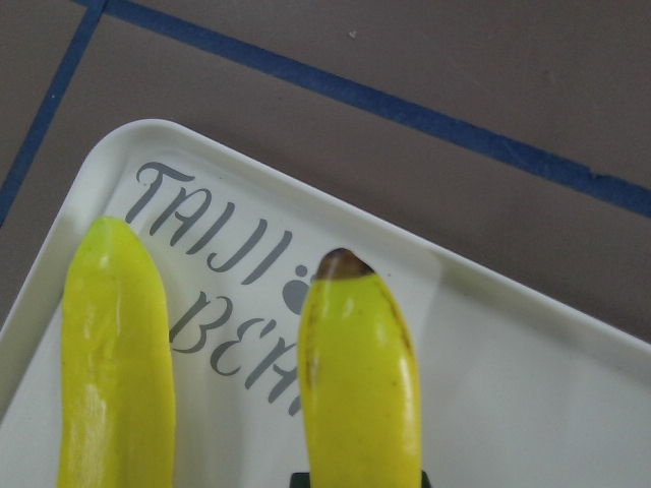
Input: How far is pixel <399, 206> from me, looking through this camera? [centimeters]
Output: 18.7 cm
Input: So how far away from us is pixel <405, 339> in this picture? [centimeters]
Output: 13.8 cm
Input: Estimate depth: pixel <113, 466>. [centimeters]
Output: 16.3 cm
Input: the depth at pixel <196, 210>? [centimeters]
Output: 20.4 cm
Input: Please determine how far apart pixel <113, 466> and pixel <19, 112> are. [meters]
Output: 0.178 m
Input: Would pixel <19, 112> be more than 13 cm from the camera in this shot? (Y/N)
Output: Y
